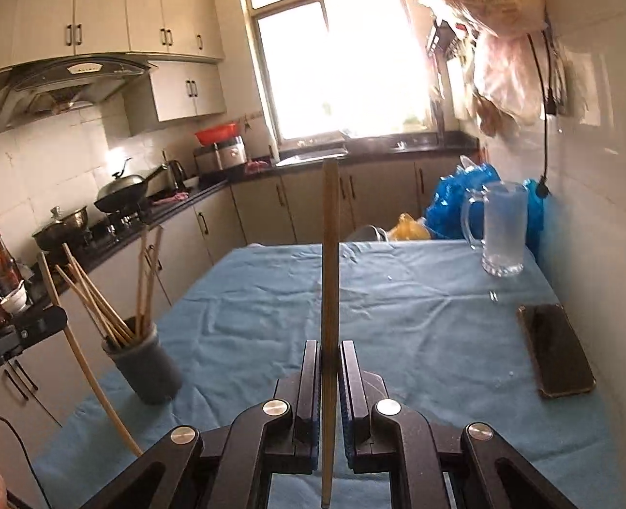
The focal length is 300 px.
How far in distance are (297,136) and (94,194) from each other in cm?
146.0

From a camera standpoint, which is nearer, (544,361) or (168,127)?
(544,361)

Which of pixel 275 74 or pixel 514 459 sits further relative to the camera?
pixel 275 74

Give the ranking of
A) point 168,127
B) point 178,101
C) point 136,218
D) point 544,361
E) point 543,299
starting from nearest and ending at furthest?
point 544,361 < point 543,299 < point 136,218 < point 178,101 < point 168,127

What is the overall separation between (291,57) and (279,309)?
2057 millimetres

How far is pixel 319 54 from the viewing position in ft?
5.798

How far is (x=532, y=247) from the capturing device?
2.118 feet

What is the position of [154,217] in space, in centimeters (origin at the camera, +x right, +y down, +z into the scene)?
(-71.1, -17.1, 119.0)

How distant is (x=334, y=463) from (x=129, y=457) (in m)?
0.242

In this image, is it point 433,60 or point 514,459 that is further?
point 433,60

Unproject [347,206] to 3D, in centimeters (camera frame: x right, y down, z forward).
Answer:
(18.1, -25.6, 157.5)

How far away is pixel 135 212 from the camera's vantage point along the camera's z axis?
127.8 centimetres

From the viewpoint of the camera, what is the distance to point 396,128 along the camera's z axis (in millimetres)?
1841

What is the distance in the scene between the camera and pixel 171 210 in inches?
50.25

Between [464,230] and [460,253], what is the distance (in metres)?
0.062

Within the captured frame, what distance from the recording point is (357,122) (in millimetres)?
1919

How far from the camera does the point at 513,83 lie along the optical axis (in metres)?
0.483

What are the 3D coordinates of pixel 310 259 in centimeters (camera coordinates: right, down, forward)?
(-0.5, 1.1, 62.2)

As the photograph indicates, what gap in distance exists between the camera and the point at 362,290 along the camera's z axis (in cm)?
48.1

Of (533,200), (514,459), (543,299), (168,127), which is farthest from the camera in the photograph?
(168,127)

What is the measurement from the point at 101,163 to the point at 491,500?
1911 millimetres

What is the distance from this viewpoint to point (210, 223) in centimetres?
155.9

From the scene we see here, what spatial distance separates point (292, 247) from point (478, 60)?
64.9cm
